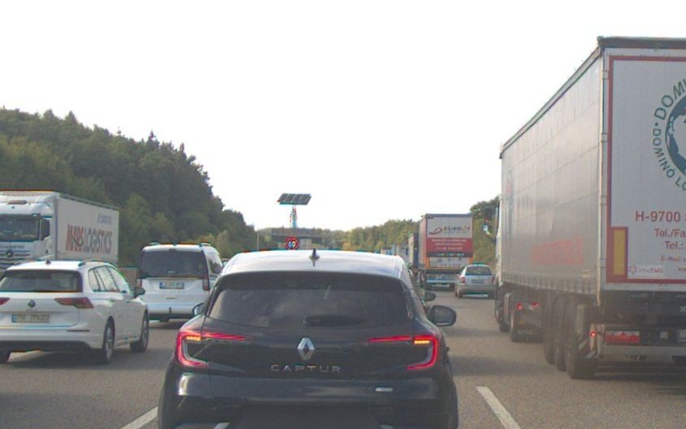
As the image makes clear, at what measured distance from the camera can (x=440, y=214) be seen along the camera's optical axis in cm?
6954

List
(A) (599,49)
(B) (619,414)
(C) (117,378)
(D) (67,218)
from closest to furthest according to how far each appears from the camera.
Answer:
(B) (619,414) < (A) (599,49) < (C) (117,378) < (D) (67,218)

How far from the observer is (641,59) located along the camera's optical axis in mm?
14752

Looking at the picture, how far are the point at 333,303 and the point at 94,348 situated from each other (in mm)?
11862

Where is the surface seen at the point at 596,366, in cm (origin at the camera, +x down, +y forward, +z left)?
(194, 1743, -341)

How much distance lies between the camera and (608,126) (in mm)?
14780

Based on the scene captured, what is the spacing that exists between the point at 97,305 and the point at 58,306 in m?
0.60

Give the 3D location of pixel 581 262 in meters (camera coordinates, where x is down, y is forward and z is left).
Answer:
(0.58, 16.77, -3.07)

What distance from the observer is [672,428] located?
40.3 ft

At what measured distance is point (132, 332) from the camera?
2069 cm

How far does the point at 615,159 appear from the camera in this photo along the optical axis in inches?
582

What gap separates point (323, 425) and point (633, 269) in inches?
323

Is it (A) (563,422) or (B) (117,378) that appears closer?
(A) (563,422)

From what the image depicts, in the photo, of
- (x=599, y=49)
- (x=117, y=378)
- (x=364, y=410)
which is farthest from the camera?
(x=117, y=378)

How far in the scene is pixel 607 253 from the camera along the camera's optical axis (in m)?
14.7

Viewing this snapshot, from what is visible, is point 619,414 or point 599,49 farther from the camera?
point 599,49

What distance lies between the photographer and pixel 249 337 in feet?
23.9

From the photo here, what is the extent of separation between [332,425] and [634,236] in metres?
8.16

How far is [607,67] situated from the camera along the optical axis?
14.8 meters

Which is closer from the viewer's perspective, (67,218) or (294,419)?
(294,419)

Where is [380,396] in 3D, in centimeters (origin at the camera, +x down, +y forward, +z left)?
(97, 729, -21)

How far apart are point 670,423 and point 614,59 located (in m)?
4.25

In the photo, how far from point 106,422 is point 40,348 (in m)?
6.33
